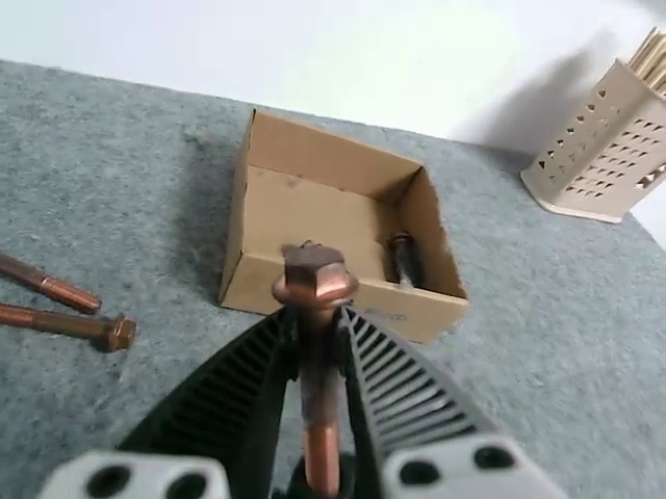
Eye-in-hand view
**Question:** How much distance separates the camera from pixel <570, 174>?
**Answer:** 52.6 centimetres

**Question:** Which of the cardboard box at pixel <333, 238> or the copper bolt at pixel <315, 353> is the shorter distance from the camera?
**Answer:** the copper bolt

**Question:** Is pixel <299, 140> set back farther from the camera than pixel <427, 439>?
**Answer:** yes

**Question:** depth from camera for pixel <506, 133>
**Answer:** 60.3 centimetres

**Question:** What's the camera's distance to pixel <395, 164>?
**Answer:** 40.5 centimetres

**Question:** distance from camera to pixel <346, 35>?
**Answer:** 43.8 centimetres

**Question:** What is the distance between the camera and pixel <617, 67>?
**Answer:** 48.4 centimetres

